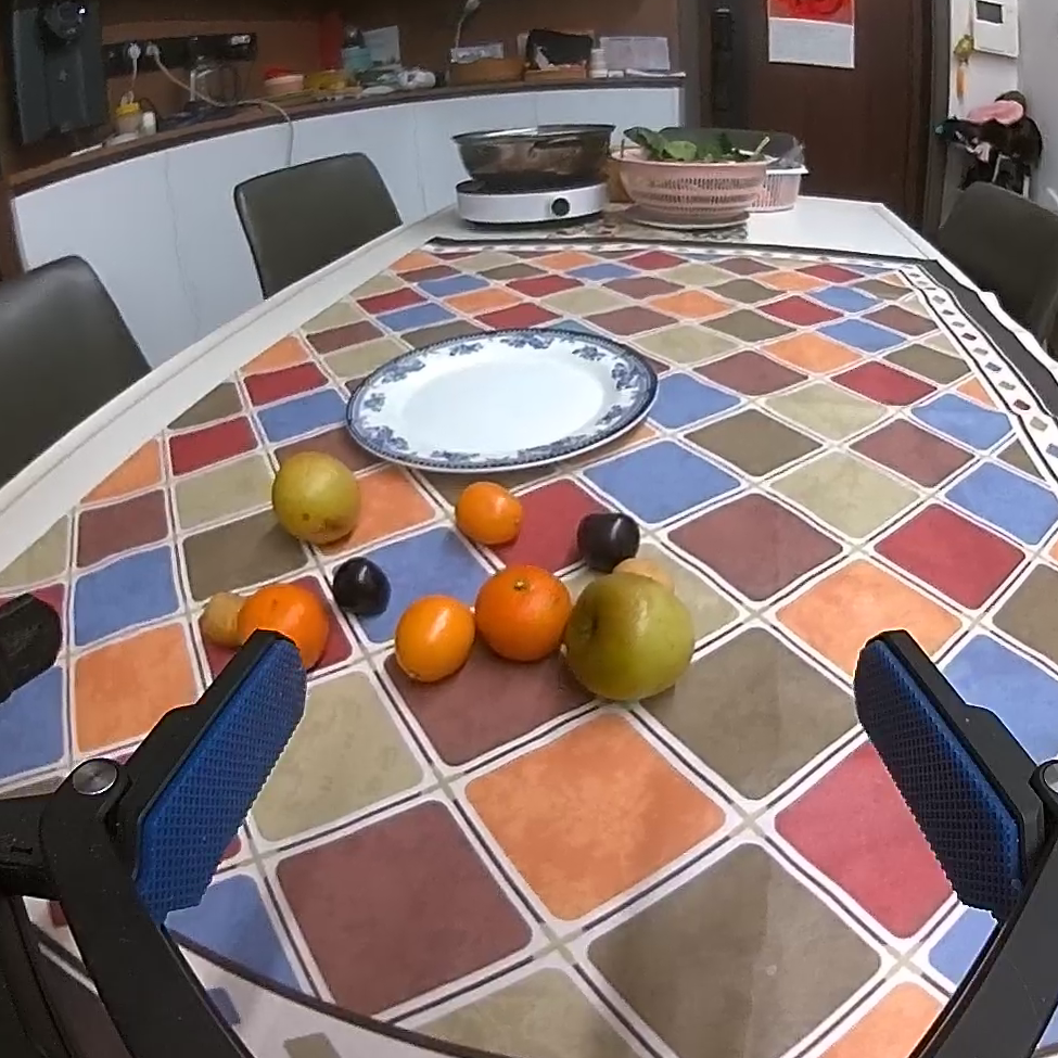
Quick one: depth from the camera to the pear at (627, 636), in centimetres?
22.8 centimetres
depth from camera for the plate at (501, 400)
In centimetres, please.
47.2 centimetres
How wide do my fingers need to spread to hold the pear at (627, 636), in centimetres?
4.7 centimetres
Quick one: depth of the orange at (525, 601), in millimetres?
259 millimetres
